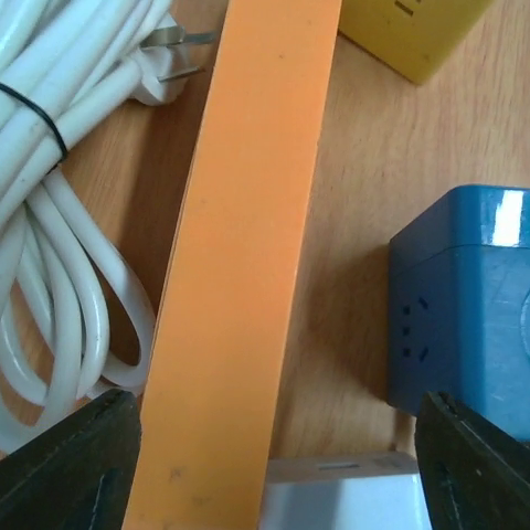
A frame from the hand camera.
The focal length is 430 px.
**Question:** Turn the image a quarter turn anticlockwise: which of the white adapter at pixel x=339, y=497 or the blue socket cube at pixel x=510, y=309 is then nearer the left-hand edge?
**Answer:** The blue socket cube.

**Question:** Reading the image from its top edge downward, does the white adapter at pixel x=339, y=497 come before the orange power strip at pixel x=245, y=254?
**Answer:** No.

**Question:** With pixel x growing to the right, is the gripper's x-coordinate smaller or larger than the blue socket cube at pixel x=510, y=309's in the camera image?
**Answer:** Smaller.

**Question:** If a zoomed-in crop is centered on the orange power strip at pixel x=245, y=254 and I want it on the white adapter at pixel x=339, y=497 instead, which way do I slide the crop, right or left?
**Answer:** Right.

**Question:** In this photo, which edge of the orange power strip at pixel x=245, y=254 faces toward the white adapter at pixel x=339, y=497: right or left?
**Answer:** Right.

